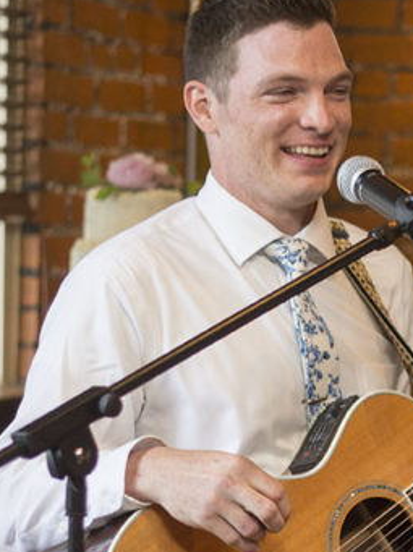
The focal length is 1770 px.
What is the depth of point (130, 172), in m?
3.189
